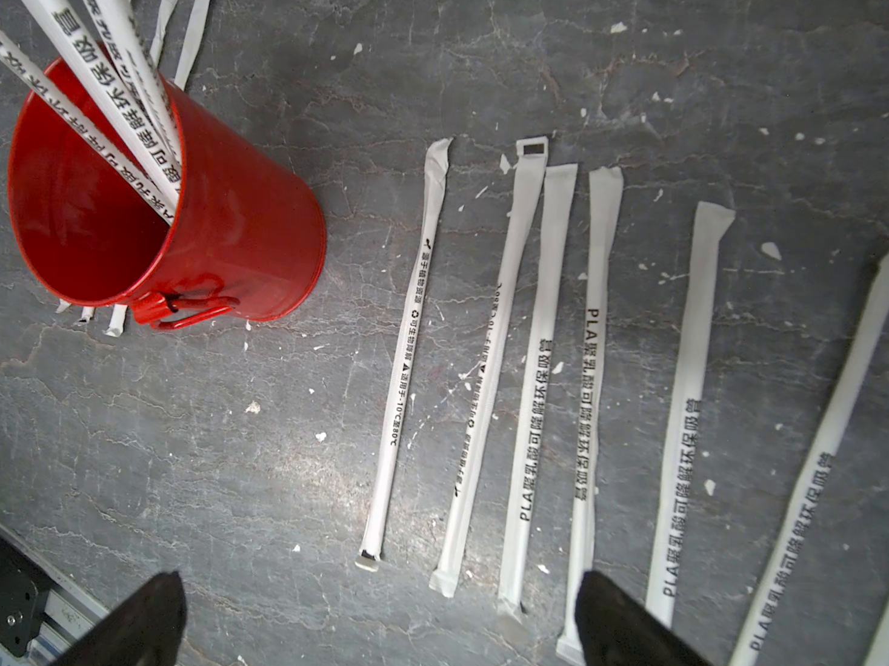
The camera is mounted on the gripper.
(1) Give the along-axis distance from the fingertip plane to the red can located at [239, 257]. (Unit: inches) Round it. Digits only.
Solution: 5
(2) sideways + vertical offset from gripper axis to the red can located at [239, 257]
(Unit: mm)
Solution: left by 66 and up by 45
